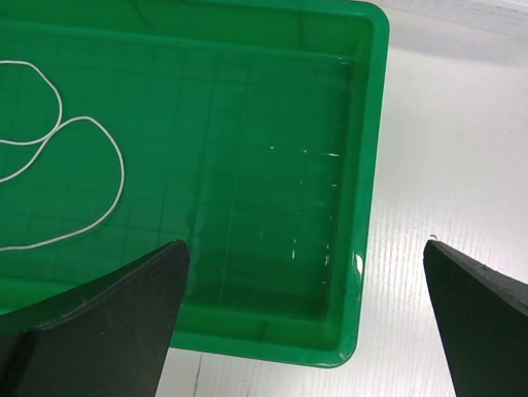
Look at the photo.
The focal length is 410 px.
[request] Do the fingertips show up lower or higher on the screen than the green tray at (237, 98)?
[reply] The fingertips are lower in the shot.
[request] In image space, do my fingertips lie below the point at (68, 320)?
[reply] No.
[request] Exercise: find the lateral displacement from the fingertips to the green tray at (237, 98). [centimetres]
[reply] 5.8 centimetres to the left to line up with the green tray at (237, 98).
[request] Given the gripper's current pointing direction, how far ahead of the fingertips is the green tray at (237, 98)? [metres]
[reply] About 0.198 metres along the axis.
